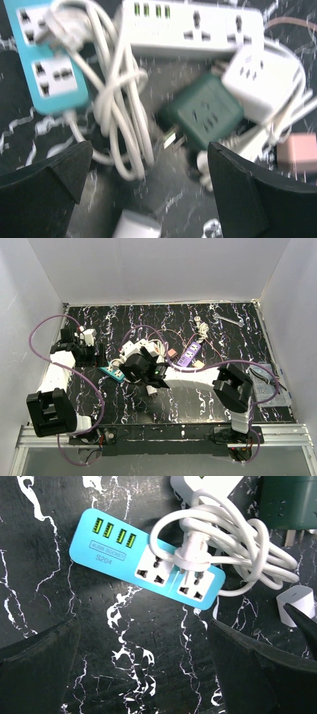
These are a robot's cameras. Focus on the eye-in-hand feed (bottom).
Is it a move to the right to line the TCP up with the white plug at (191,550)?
Yes.
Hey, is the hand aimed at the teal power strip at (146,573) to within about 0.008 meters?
No.
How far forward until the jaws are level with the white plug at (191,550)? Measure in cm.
Approximately 5.9 centimeters.
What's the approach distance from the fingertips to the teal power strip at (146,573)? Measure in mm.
Close to 69 millimeters.
